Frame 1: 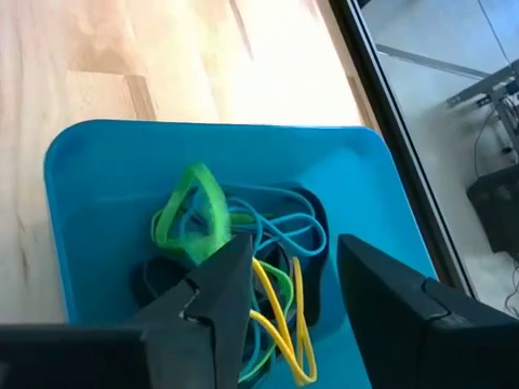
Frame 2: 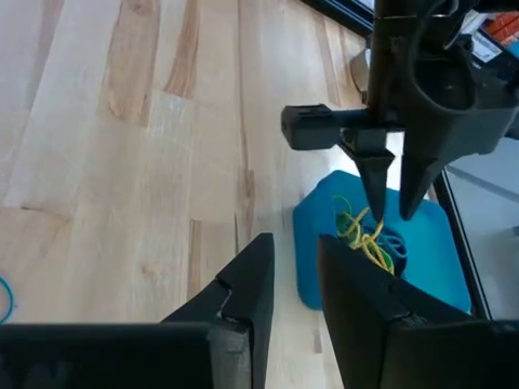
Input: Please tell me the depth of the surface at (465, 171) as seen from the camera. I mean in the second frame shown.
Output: Around 250.4cm.
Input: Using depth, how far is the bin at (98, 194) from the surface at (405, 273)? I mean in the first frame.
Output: About 14.3cm.
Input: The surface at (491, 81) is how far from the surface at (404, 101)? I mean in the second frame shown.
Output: Just about 4.9cm.
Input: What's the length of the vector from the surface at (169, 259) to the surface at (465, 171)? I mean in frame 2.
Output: Straight line: 273.1cm.
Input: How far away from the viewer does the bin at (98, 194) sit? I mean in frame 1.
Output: 16.9cm or so.
